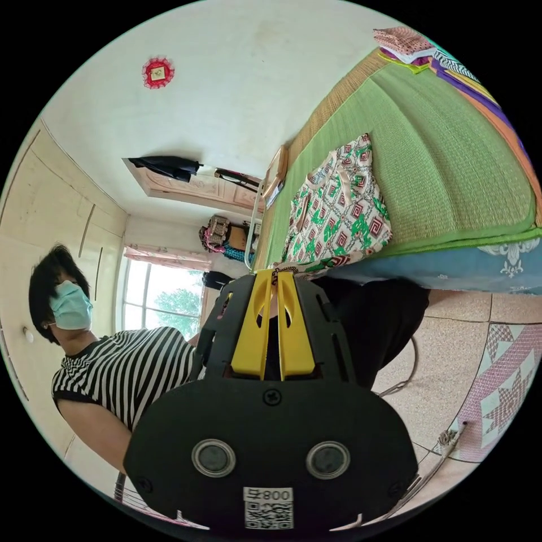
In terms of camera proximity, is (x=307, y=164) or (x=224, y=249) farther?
(x=224, y=249)

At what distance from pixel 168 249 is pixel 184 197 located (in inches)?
55.99

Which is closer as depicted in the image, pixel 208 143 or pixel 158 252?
pixel 208 143

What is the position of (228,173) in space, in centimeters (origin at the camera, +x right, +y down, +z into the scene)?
(-48.5, -129.3, 170.4)

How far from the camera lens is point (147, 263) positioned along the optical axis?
132.49 inches

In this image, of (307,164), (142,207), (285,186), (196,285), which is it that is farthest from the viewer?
(196,285)

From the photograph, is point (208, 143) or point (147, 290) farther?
point (147, 290)

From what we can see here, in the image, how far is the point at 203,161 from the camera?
1484 millimetres

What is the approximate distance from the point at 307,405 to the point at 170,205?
358.5 cm

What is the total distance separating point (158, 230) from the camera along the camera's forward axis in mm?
3249

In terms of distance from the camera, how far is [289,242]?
0.872 meters

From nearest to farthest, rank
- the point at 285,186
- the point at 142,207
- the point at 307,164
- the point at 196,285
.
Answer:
the point at 307,164 < the point at 285,186 < the point at 142,207 < the point at 196,285

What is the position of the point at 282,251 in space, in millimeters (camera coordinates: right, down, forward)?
(90, -153, 950)

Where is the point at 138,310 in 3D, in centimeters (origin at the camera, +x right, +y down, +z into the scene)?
(-337.2, 88.4, 324.4)

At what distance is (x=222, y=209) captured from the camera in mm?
2748

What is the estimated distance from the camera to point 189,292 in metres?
3.703

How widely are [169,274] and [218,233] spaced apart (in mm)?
1811

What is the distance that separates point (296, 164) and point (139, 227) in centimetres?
402.1

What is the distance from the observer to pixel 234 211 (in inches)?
110.82

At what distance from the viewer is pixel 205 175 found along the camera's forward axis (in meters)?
1.872

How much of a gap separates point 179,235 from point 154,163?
224.9cm

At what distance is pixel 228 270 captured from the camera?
381.0cm

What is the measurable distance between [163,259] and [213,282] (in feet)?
4.472
